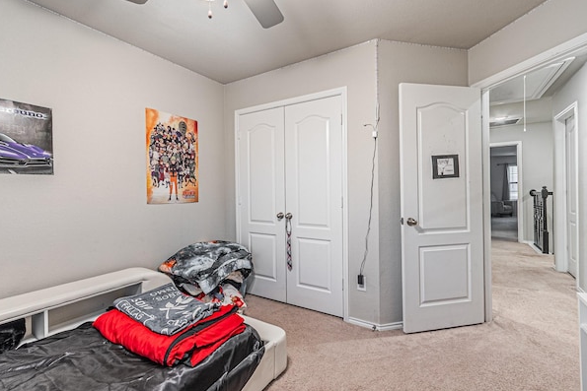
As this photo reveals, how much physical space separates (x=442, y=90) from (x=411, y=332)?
208 cm

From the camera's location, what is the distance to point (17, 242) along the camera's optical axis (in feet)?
5.96

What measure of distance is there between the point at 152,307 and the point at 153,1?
6.58 feet

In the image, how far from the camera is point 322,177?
2817 millimetres

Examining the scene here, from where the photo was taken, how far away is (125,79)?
242 cm

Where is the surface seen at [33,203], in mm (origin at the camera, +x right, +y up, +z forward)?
(-1762, -53, 1882)

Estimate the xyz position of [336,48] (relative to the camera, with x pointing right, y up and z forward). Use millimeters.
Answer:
(399, 1358, 2625)

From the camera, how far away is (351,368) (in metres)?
1.95

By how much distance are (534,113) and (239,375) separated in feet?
21.0

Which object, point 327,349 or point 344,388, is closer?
point 344,388

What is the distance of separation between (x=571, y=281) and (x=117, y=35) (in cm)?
577

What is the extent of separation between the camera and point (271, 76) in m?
3.09

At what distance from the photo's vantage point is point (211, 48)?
2563mm

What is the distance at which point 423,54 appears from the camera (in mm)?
2583

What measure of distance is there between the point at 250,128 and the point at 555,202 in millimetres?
4527

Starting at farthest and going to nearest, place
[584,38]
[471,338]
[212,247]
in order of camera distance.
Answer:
1. [212,247]
2. [471,338]
3. [584,38]

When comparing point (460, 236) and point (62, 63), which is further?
point (460, 236)

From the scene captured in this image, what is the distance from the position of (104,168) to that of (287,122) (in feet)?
5.69

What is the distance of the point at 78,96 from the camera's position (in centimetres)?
212

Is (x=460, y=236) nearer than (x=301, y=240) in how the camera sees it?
Yes

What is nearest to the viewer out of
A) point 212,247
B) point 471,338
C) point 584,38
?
point 584,38

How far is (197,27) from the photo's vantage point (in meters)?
2.22

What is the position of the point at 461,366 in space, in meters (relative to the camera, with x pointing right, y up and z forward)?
(1.13, -1.16, 1.96)
